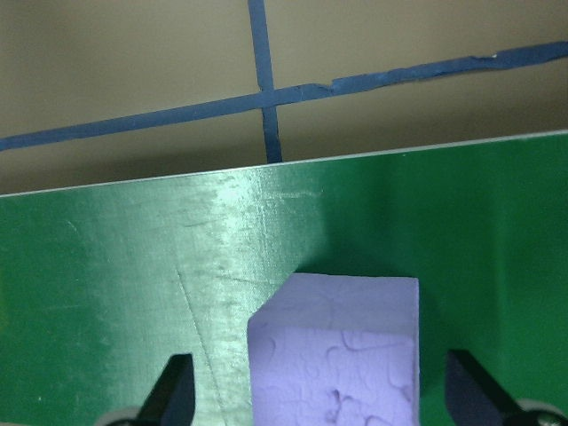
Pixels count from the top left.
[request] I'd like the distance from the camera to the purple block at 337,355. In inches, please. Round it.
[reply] 5 in or so.
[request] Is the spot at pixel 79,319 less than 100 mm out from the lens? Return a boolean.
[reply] false
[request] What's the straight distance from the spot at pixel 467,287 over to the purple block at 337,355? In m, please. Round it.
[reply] The distance is about 0.08 m.
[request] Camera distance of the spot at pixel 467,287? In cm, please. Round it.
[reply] Maybe 18 cm.
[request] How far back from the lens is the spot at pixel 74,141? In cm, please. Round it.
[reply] Close to 30 cm.
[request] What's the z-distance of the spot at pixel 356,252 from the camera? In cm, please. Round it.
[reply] Depth: 19 cm.
